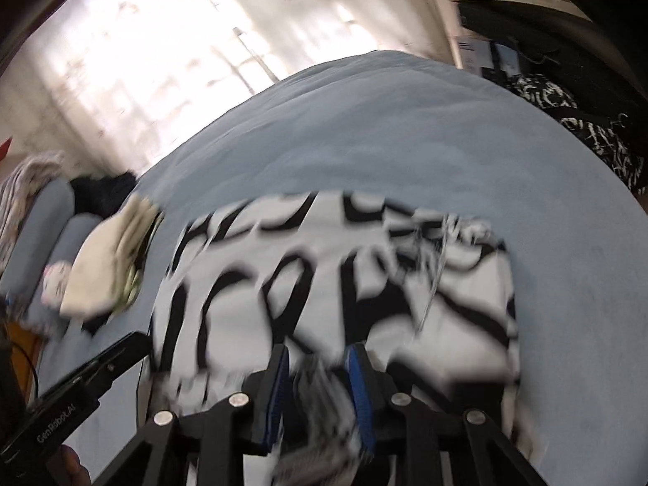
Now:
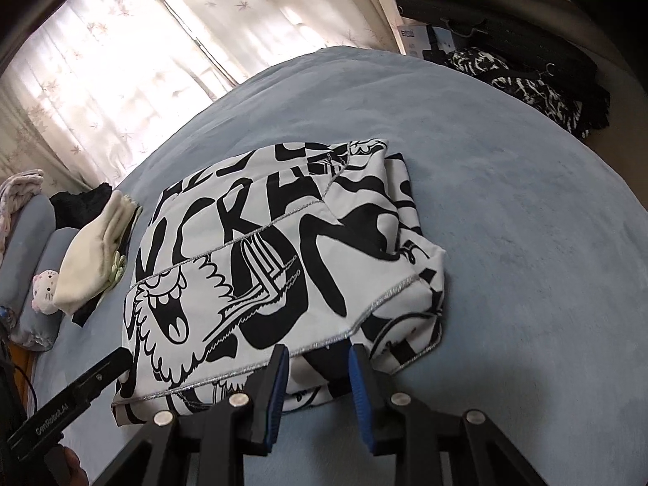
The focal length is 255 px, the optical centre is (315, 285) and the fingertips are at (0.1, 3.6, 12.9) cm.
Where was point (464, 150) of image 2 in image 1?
[571, 246]
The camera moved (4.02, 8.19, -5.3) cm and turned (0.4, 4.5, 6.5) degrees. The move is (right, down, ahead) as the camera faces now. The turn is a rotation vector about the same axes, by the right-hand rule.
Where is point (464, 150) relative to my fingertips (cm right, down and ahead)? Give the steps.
Match in image 1: (571, 246)
Lens distortion: too large to triangulate
Estimated depth ≈ 17.9 cm
Right of the camera ≈ 13.6 cm
Down from the camera ≈ -12.3 cm
Offset = (right, down, depth) - fingertips = (13.6, -12.3, 17.9) - (0.1, 3.6, 12.9) = (13.5, -15.9, 5.0) cm
Would closing now pinch that exact spot? no
